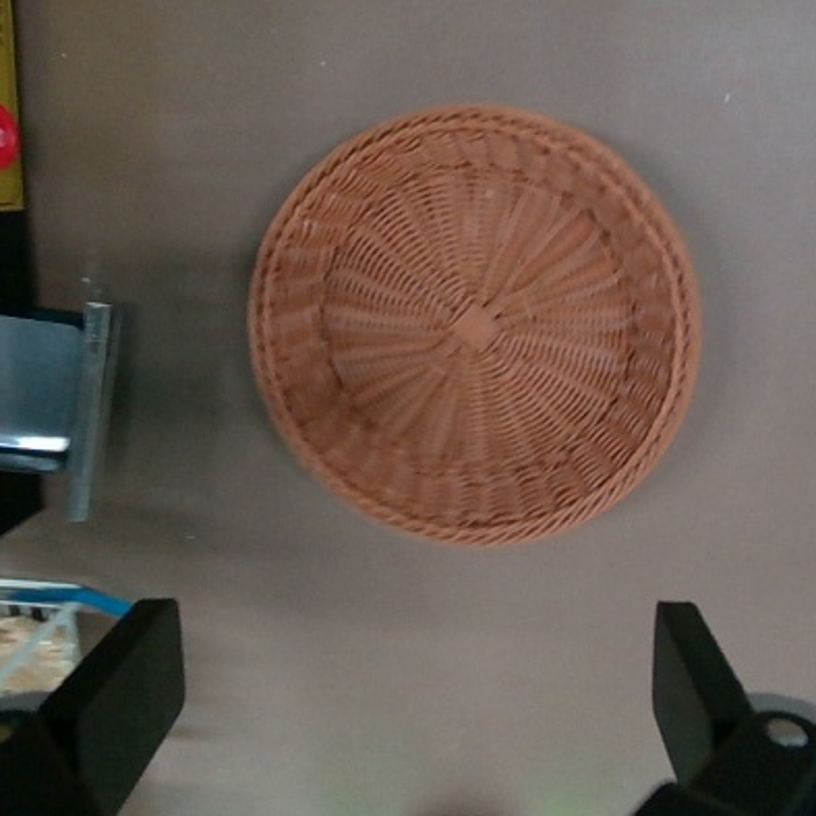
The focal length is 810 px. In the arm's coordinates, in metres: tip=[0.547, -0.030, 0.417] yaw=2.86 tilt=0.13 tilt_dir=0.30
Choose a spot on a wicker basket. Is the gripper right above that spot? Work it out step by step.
Wicker basket: pixel (475, 295)
Spot straight below the gripper: (526, 296)
Error right in the image ~ -0.034 m
Error up in the image ~ 0.000 m
Image right, in the arm's axes = (cos(yaw), sin(yaw)) = (cos(2.86), sin(2.86)) = (-0.961, 0.278)
Image up, in the arm's axes = (-sin(yaw), cos(yaw)) = (-0.278, -0.961)
Move = error right * image right + error up * image up = -0.034 * (-0.961, 0.278) + 0.000 * (-0.278, -0.961) = (0.033, -0.009) m
New position = tip + move = (0.547, -0.030) + (0.033, -0.009) = (0.580, -0.039) m
Distance to move = sqrt(0.033**2 + (-0.009)**2) = 0.034 m
Lined up (within 0.02 m)? 0.034 >= 0.02, so no
